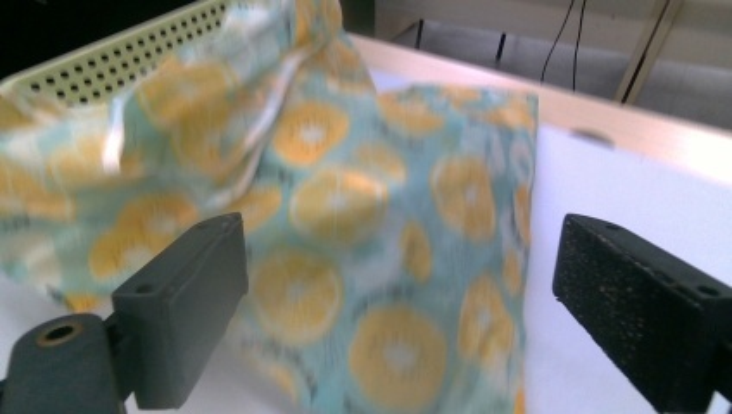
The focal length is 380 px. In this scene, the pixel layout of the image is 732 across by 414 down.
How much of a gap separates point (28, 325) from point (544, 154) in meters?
0.43

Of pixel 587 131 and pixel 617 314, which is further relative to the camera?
pixel 587 131

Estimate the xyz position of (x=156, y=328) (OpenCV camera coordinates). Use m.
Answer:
(-0.035, 0.021, 0.063)

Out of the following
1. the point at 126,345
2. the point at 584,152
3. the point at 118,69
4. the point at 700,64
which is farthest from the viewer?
the point at 700,64

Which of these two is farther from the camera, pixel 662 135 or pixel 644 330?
pixel 662 135

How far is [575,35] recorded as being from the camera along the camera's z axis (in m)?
1.30

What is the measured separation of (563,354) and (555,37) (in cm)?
145.0

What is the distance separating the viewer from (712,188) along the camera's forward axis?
0.29 meters

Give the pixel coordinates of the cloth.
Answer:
(380, 259)

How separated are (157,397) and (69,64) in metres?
0.47

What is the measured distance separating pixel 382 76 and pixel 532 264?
0.30 meters

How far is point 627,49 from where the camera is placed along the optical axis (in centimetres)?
122.9

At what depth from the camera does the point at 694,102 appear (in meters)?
1.33

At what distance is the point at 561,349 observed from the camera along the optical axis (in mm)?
214

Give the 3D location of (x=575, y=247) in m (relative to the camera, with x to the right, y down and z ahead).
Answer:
(0.048, 0.009, 0.085)

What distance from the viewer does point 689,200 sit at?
0.923ft

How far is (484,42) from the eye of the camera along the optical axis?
5.898 feet

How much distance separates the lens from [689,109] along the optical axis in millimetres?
1312
